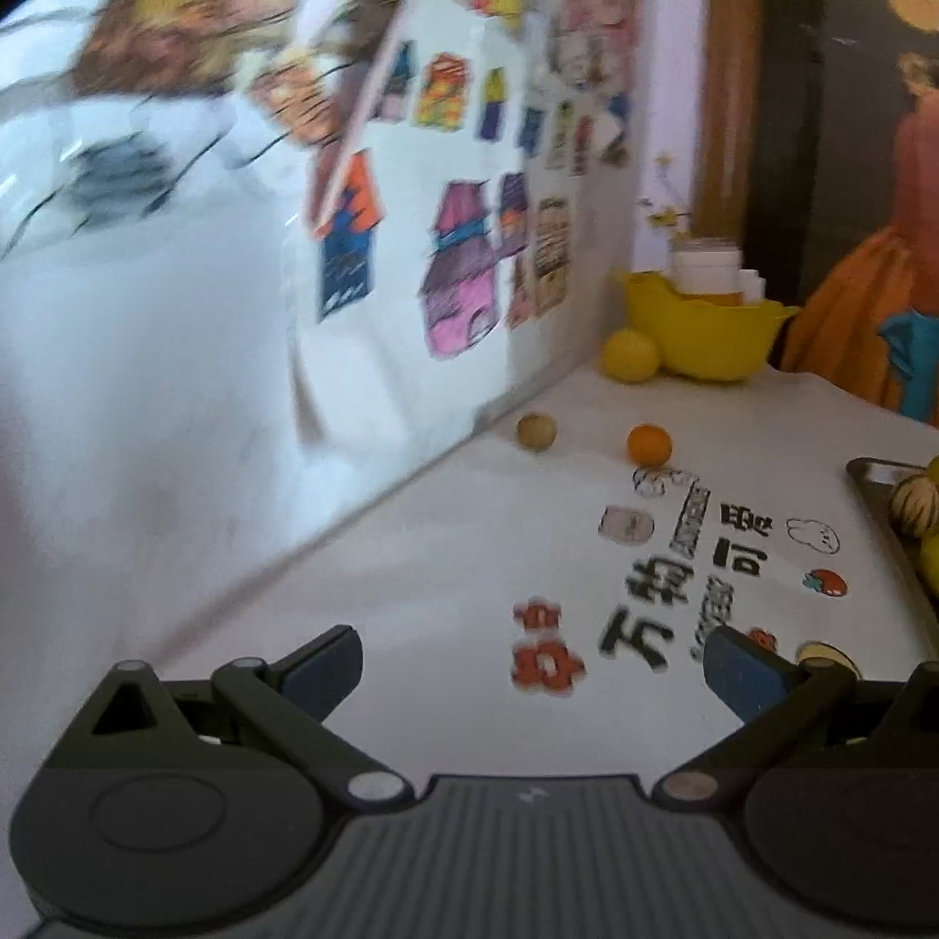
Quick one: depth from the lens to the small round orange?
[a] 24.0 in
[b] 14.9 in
b
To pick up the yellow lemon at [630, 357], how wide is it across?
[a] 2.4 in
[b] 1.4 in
a
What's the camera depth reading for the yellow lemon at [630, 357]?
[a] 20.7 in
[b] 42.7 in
a
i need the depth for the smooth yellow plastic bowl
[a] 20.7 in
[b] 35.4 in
a
